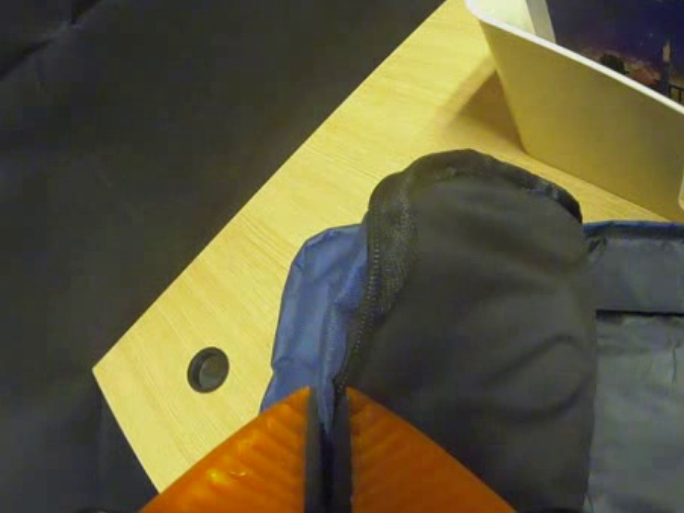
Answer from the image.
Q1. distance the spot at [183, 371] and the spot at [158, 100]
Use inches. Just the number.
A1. 13.4

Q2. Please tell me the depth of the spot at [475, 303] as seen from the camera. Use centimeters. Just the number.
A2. 17.8

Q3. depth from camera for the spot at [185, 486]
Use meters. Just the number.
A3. 0.090

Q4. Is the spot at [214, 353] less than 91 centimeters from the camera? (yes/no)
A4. yes

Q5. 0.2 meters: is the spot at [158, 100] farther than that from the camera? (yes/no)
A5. yes

